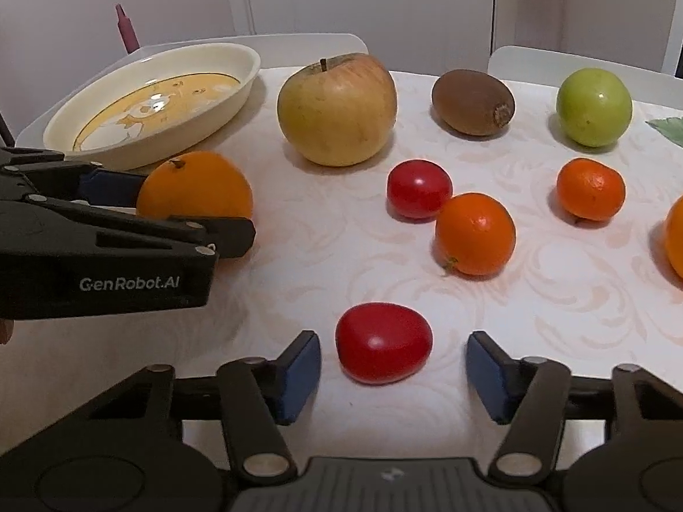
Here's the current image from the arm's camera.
Wider than 0.06 metres? I mean the red cherry tomato at pixel x=383, y=341.
No.
Find the distance between the red cherry tomato at pixel x=383, y=341 and the camera.
0.147 metres.
Give me the range from the camera to the kiwi at pixel x=476, y=104.
0.263 metres.
